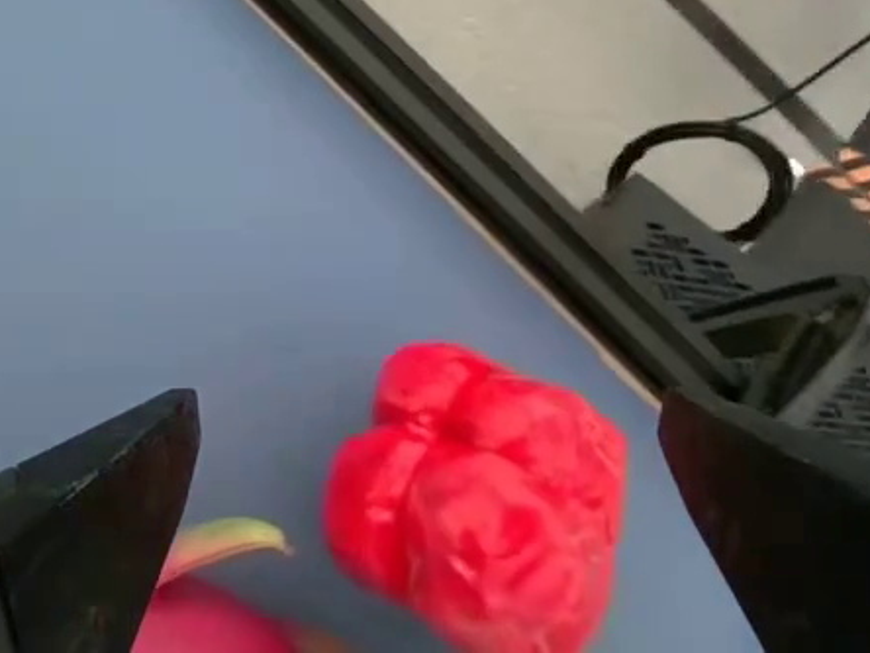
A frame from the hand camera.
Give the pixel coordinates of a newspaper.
I don't see a newspaper.

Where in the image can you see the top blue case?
I can't find the top blue case in this picture.

